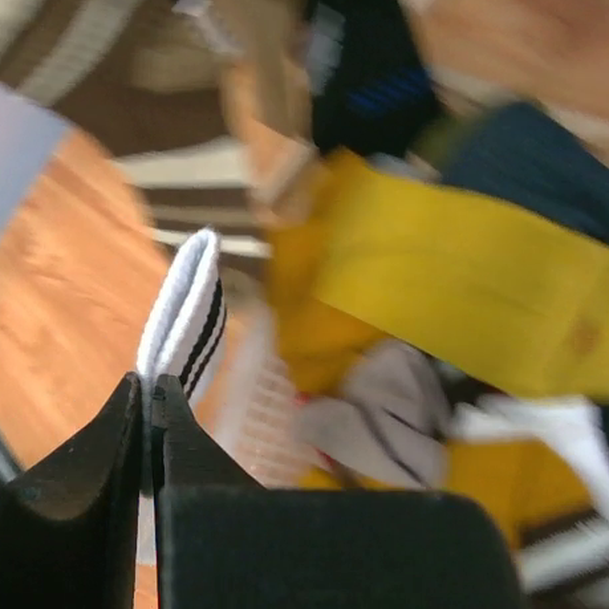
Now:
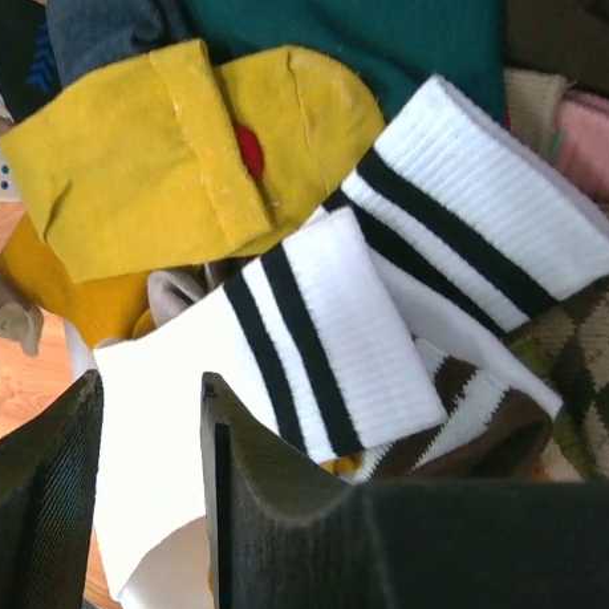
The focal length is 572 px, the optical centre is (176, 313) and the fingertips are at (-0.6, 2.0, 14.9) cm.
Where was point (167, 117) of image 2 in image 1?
[551, 282]
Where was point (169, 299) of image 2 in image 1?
[410, 375]
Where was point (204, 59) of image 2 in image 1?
out of view
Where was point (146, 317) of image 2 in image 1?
[343, 359]
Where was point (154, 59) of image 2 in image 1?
[591, 248]
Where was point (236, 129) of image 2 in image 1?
[589, 322]
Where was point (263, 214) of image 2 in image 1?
[552, 382]
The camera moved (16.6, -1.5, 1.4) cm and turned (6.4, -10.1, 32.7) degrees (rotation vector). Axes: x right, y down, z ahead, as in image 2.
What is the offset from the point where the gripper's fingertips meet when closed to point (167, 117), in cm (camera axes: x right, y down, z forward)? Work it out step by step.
Match in image 1: (551, 282)
Lens distortion: small
With the camera's turn undone = (551, 282) rotated by (-6.4, 10.1, -32.7) degrees = (628, 92)
Parallax in x = 628 - 167 = 461 px
Pixels from centre = 628 - 176 = 452 px
Depth = (focal length * move right - pixels from centre * move ahead) / parallax = (572 * 16.6 - 452 * 1.4) / 461 = (9495.2 - 632.8) / 461 = 8862.4 / 461 = 19.2 cm
Right of the camera = (x - centre x) * depth / focal length = (167 - 176) * 19.2 / 572 = -0.3 cm
Down from the camera = (y - centre y) * depth / focal length = (117 - 313) * 19.2 / 572 = -6.6 cm
Offset = (right, down, depth) - fingertips = (-0.3, -6.6, 19.2) - (-0.6, 2.0, 14.9) = (0.3, -8.6, 4.3) cm
Is that point where the fingertips would close? no
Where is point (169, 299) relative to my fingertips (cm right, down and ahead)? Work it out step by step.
Match in image 1: (410, 375)
Lens distortion: small
With the camera's turn undone = (410, 375) rotated by (-6.4, 10.1, -32.7) degrees = (549, 265)
Parallax in x = 549 - 169 = 380 px
Pixels from centre = 549 - 176 = 373 px
Depth = (focal length * move right - pixels from centre * move ahead) / parallax = (572 * 16.6 - 373 * 1.4) / 380 = (9495.2 - 522.2) / 380 = 8973 / 380 = 23.6 cm
Right of the camera = (x - centre x) * depth / focal length = (169 - 176) * 23.6 / 572 = -0.3 cm
Down from the camera = (y - centre y) * depth / focal length = (299 - 313) * 23.6 / 572 = -0.6 cm
Offset = (right, down, depth) - fingertips = (-0.3, -0.6, 23.6) - (-0.6, 2.0, 14.9) = (0.3, -2.6, 8.7) cm
Is that point where the fingertips would close? no
